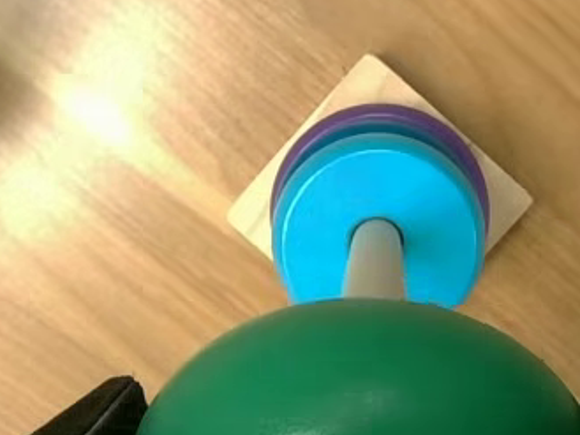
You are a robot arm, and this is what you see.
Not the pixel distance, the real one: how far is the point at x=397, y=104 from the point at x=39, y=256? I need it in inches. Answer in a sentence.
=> That's roughly 6.3 in.
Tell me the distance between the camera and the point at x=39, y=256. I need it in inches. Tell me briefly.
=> Approximately 11.6 in.
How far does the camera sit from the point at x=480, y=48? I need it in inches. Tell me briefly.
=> 10.2 in, roughly.
